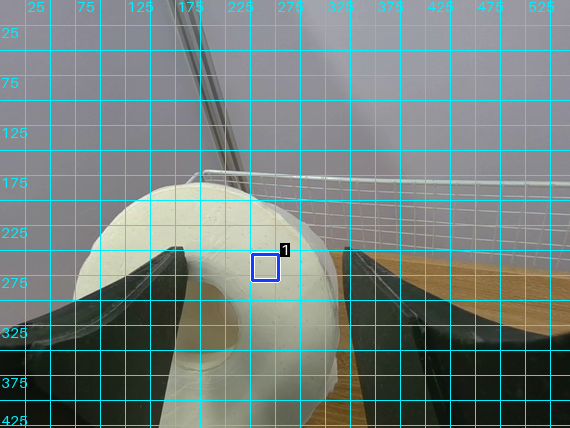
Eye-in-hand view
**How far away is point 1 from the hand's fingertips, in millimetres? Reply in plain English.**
Distance is 7 millimetres.

